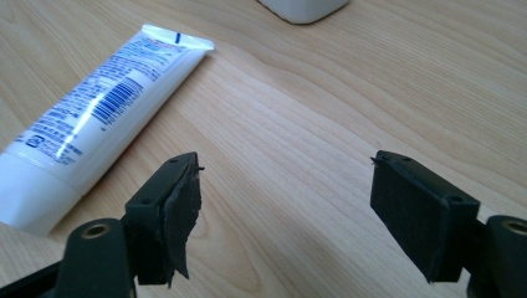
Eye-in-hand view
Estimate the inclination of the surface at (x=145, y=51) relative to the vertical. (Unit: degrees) 66
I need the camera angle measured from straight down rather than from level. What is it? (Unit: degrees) 29
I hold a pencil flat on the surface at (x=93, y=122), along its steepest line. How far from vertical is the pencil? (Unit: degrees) 59
